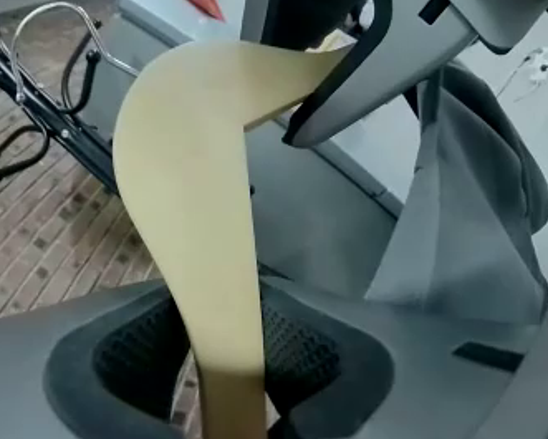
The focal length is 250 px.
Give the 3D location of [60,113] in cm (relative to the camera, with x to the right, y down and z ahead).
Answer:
(-30.7, -14.2, 25.4)

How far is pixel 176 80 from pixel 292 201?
0.661 meters

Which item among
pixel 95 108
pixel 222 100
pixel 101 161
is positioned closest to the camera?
pixel 222 100

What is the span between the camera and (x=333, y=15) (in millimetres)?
109

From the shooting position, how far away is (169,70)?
83 millimetres

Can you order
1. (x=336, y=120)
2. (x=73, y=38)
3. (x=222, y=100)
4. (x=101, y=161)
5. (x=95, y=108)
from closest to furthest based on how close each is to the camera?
(x=222, y=100), (x=336, y=120), (x=101, y=161), (x=95, y=108), (x=73, y=38)

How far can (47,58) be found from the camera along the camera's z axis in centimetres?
67.9

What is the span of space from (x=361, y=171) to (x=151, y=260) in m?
0.678

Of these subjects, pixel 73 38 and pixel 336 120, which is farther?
pixel 73 38

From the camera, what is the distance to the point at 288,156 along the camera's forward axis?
622mm

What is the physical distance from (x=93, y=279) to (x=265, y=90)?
29.88 inches

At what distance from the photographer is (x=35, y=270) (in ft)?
1.623

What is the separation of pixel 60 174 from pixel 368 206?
0.974 metres

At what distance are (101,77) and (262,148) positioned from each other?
46.0 cm

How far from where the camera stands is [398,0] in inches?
2.56

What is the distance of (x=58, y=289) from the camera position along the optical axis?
52.8 centimetres

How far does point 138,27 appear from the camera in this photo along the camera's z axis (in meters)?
0.376

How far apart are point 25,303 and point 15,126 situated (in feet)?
1.998

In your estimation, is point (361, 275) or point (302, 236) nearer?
point (302, 236)

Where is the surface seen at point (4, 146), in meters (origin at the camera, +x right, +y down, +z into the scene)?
(-0.500, -0.107, 0.285)

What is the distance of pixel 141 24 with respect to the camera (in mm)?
370

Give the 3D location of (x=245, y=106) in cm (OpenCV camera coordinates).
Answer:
(-0.9, -4.1, 8.5)
